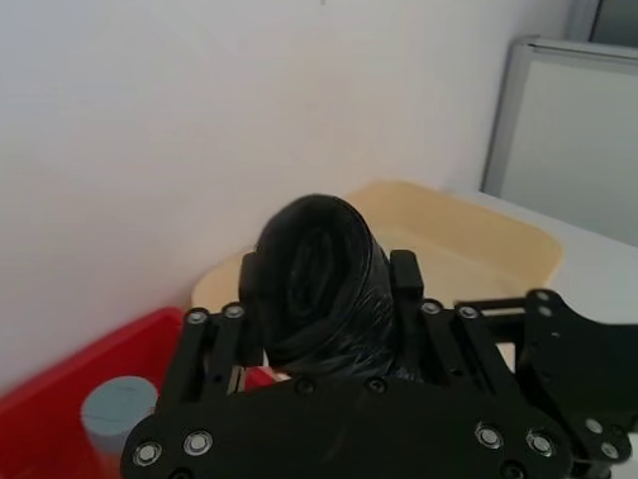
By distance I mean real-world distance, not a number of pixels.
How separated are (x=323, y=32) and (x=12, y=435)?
1.443ft

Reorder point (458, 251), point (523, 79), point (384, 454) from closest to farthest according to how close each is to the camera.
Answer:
point (384, 454), point (458, 251), point (523, 79)

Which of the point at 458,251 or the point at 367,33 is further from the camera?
the point at 458,251

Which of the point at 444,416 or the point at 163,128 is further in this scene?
the point at 163,128

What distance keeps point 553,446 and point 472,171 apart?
88.0cm

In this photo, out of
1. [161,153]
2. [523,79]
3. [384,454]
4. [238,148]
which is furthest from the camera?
[523,79]

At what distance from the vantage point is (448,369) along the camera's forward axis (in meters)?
0.14

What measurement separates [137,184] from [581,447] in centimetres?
34.3

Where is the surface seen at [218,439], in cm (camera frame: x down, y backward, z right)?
(4.3, -10.7, -2.2)

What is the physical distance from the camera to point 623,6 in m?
0.94

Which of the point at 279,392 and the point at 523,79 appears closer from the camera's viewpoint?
the point at 279,392

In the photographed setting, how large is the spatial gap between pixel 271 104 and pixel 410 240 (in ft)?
1.11

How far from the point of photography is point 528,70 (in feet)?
2.79

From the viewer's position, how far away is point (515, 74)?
86.1cm

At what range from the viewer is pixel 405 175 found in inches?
29.28

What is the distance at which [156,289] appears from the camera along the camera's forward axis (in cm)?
45.1

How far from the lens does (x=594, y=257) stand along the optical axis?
72.0 cm

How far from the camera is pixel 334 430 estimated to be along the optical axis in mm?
109

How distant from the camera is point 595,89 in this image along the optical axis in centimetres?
80.2

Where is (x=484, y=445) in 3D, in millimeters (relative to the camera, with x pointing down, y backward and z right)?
(43, -105, 34)

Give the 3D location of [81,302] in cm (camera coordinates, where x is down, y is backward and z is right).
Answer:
(5.0, -39.4, -18.9)

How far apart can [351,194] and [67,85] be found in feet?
1.27

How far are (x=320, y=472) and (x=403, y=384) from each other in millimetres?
30
